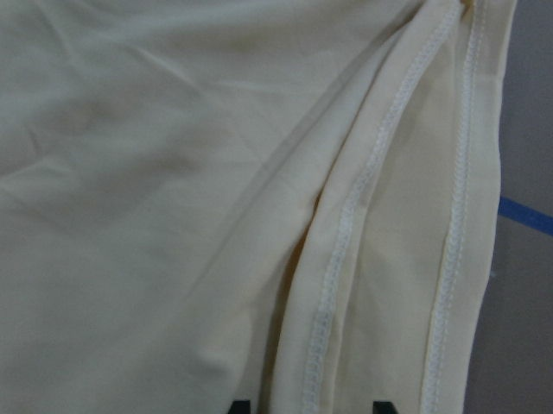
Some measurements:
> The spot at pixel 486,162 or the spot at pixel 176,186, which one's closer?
The spot at pixel 176,186
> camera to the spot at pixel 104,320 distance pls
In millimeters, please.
Approx. 141 mm
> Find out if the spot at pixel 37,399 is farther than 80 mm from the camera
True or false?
True
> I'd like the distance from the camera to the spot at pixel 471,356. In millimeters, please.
Approx. 178 mm
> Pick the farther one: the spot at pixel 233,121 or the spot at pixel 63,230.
The spot at pixel 233,121
